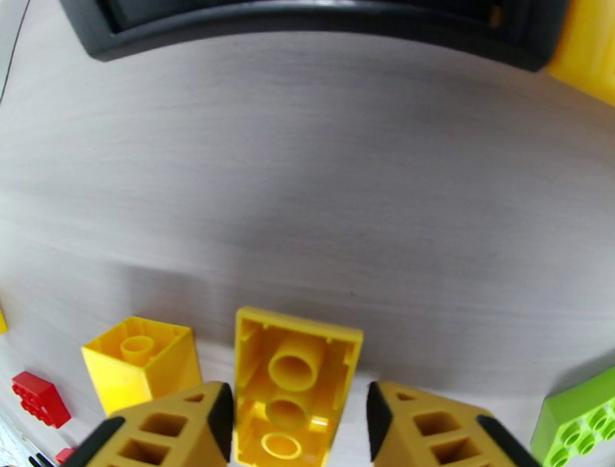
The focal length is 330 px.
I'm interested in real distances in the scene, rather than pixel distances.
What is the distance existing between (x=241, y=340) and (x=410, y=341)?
2.03 inches

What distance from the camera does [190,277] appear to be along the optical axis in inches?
4.16

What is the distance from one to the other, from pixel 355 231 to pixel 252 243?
3.1 centimetres

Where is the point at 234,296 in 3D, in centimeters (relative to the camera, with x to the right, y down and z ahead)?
(-2.3, 1.9, 10.3)

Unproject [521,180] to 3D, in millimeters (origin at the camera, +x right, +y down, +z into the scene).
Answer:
(63, -16, 77)

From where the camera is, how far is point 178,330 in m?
0.108

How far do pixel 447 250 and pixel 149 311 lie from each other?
0.354ft

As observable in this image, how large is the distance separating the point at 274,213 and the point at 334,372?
1.97 inches

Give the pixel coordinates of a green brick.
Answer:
(581, 418)

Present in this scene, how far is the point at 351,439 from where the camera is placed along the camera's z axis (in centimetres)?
10.6

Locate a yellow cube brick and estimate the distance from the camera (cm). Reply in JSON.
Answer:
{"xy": [139, 365], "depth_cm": 8.8}

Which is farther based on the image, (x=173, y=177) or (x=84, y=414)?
(x=84, y=414)

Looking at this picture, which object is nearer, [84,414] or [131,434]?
[131,434]

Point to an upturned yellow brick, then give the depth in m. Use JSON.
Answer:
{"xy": [297, 369], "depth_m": 0.084}

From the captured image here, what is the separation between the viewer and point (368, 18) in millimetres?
53

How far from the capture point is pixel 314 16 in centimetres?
5.5

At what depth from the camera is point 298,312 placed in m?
0.100

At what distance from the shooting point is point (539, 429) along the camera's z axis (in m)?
0.085

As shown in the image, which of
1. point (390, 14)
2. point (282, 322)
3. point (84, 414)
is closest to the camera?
point (390, 14)

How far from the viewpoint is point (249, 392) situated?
86mm
